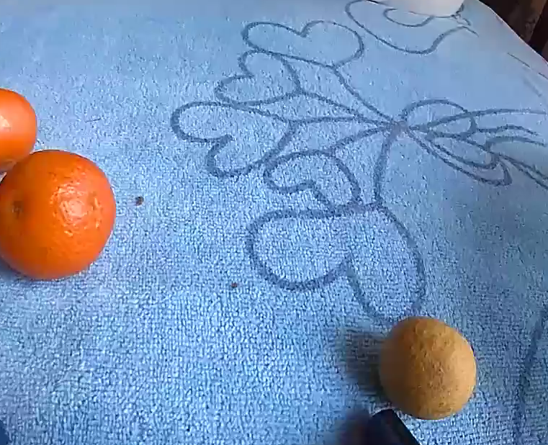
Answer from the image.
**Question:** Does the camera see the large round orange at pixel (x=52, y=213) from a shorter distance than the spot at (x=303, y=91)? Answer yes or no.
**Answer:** Yes.

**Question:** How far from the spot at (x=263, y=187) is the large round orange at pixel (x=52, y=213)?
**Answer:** 7.7 cm.

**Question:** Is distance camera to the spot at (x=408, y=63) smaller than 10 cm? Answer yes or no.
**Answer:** No.

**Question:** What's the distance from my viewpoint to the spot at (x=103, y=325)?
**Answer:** 11.3 cm.

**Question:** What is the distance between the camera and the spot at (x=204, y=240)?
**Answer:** 14.0 cm.

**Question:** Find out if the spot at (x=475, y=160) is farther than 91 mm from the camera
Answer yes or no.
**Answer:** Yes.

